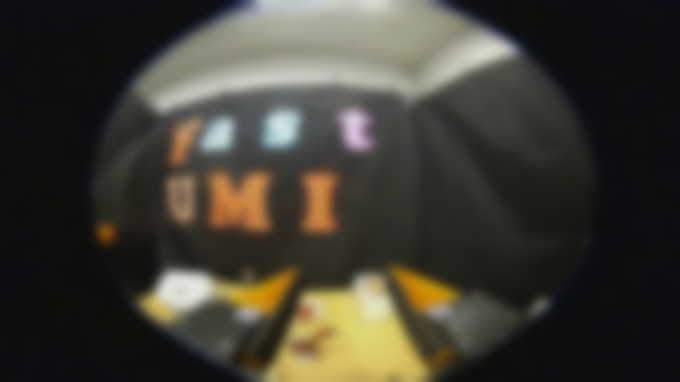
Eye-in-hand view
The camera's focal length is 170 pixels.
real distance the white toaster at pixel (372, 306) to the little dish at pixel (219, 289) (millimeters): 762
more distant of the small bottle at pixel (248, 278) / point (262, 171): point (262, 171)
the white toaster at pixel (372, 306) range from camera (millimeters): 426
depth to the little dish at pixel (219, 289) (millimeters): 568
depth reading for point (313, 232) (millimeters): 793
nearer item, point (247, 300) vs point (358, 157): point (247, 300)
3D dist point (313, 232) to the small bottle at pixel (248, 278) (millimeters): 398
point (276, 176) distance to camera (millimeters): 766
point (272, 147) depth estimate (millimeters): 770
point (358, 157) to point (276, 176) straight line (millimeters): 424
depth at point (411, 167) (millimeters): 885
